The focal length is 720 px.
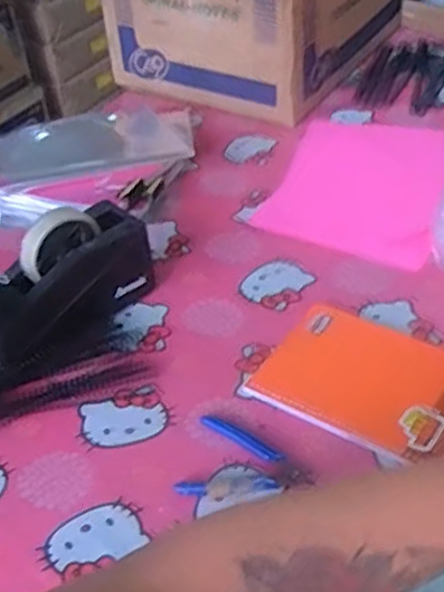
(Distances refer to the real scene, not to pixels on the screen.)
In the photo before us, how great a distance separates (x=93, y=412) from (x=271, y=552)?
40.9 cm

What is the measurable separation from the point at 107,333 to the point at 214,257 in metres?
0.183

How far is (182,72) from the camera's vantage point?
121.6cm

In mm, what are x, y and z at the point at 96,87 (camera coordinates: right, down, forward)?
(-463, -758, 2758)

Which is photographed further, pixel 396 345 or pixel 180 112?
pixel 180 112

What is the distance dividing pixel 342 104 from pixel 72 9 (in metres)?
1.631

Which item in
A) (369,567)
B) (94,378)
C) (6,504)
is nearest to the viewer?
(369,567)

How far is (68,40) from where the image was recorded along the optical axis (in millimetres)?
2578

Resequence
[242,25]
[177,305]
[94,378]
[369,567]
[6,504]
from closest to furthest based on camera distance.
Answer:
[369,567] < [6,504] < [94,378] < [177,305] < [242,25]

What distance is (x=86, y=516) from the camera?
611mm

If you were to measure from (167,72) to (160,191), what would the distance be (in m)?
0.297

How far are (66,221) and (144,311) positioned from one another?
132 mm

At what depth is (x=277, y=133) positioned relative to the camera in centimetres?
112.5

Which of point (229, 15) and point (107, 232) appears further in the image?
point (229, 15)

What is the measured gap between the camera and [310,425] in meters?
0.683

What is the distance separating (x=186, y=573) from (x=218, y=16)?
0.944m

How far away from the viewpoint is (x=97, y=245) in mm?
773

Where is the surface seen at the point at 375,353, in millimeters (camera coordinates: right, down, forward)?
(161, 62, 757)

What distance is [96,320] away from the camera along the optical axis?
0.778 m

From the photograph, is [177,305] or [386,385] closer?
[386,385]

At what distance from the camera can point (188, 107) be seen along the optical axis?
3.887 feet

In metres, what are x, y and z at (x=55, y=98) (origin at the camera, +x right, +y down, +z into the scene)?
(-0.591, -0.689, 2.642)

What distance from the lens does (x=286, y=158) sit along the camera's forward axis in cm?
107.7
